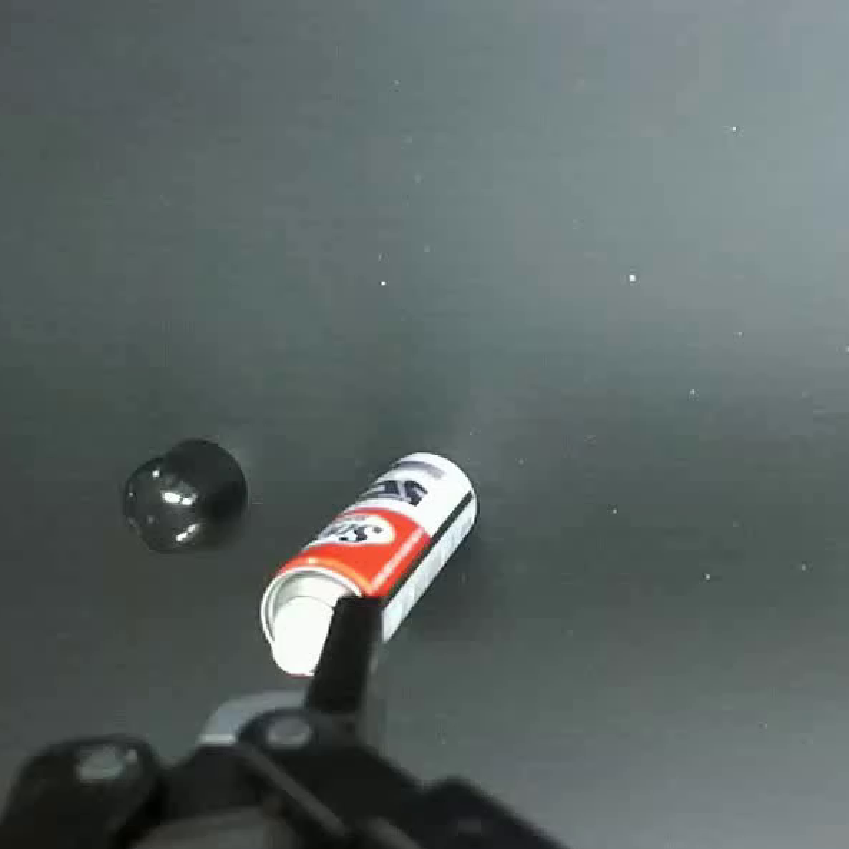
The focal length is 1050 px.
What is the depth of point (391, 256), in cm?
50.9
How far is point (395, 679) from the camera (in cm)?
60.2
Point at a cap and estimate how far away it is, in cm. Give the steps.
Position in the image: (301, 617)
Edge pixels: (287, 672), (307, 598)
Span in the image = sqrt((307 - 287)^2 + (672 - 598)^2) = 77 px
Actual span: about 3.1 cm
Depth = focal length * actual span / span in the image = 1050 * 3.1 / 77 = 42.3 cm
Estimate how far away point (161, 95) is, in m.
0.51
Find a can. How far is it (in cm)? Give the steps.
Position in the image: (377, 556)
Edge pixels: (329, 524), (410, 610)
Span in the image = sqrt((410 - 329)^2 + (610 - 524)^2) = 118 px
Actual span: about 5.0 cm
Depth = focal length * actual span / span in the image = 1050 * 5.0 / 118 = 44.5 cm
